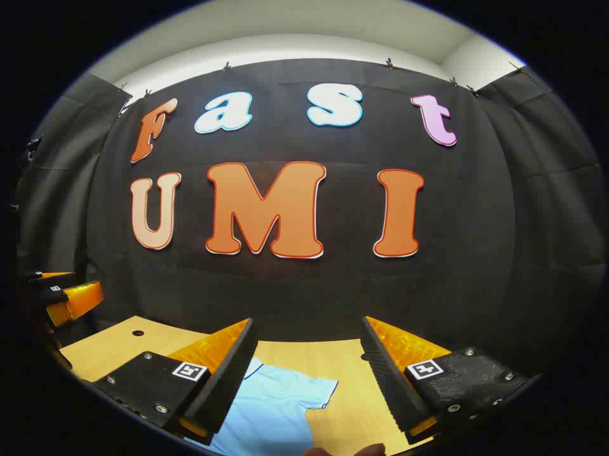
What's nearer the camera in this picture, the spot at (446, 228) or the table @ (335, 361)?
the table @ (335, 361)

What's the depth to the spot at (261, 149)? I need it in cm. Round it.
56 cm

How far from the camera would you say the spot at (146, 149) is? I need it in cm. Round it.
54 cm

